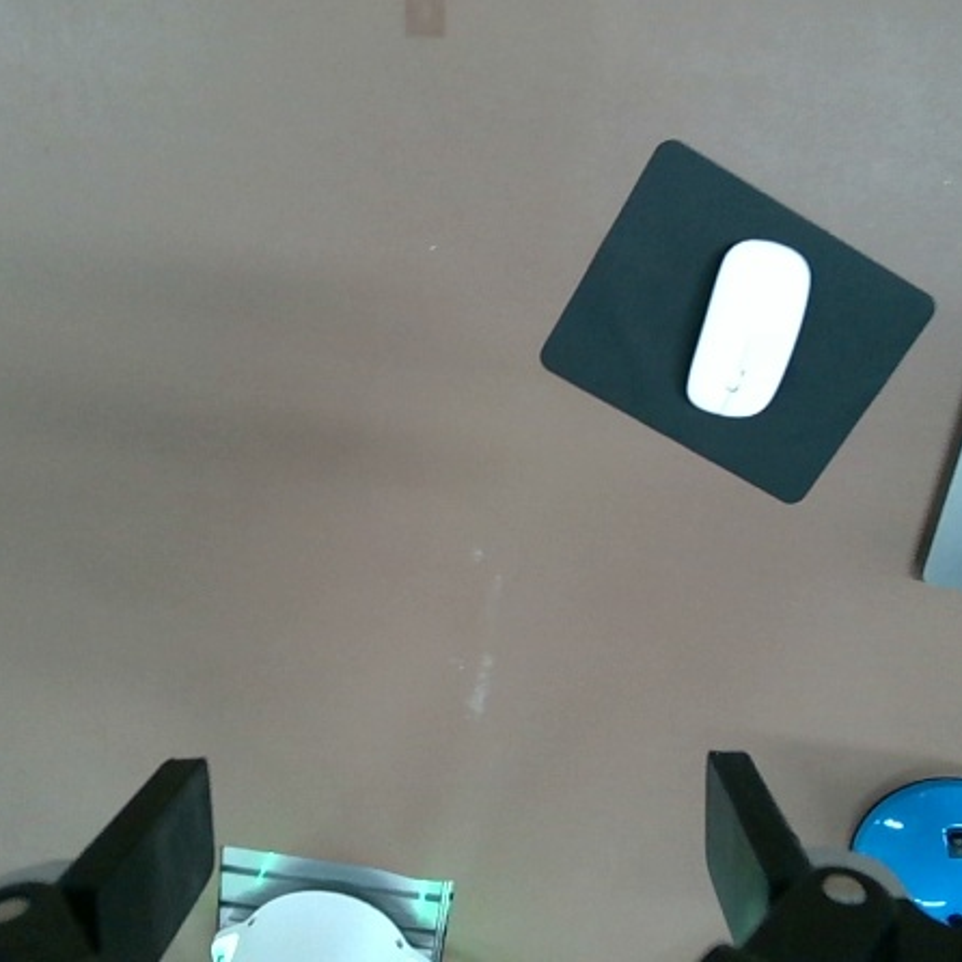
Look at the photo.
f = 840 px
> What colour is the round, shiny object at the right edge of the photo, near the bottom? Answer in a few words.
Bright blue
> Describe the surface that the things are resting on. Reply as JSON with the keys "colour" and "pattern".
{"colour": "brownish grey", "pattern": "plain, with a few faint marks"}
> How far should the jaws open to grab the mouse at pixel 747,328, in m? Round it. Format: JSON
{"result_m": 0.06}
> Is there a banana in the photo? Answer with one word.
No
